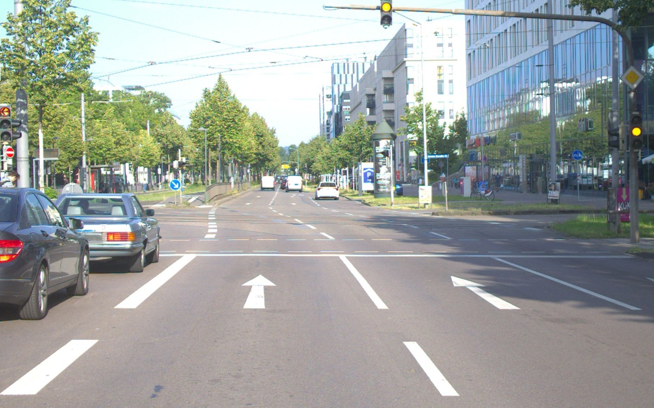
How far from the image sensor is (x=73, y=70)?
30.9 metres

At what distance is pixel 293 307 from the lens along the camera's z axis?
48.9 ft

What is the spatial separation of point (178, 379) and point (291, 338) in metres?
2.54

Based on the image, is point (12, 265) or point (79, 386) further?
point (12, 265)

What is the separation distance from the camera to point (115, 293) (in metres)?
16.6

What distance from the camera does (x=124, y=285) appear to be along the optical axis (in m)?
17.8

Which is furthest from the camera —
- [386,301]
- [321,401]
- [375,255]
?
[375,255]

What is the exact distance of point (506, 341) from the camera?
11.9 metres

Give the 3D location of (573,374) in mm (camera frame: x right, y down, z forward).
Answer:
(1973, 1355, 9949)

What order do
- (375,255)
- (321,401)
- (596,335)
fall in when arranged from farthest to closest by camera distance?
1. (375,255)
2. (596,335)
3. (321,401)

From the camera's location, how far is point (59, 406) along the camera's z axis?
840 cm

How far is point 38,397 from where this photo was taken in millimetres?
8724

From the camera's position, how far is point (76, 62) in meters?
30.8

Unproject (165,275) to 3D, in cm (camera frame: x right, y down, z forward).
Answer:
(-254, 111, 1948)

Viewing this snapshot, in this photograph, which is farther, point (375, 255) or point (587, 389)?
point (375, 255)

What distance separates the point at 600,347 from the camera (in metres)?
11.5

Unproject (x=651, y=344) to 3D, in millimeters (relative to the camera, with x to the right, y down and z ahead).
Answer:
(3089, 1334, 11835)

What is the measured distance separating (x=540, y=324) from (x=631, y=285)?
5625mm

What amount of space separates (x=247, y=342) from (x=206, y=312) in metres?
2.64

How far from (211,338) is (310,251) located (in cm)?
1406

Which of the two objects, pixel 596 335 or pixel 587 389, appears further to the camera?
pixel 596 335

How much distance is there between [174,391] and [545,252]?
1826 centimetres

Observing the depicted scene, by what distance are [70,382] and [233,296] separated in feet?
23.0
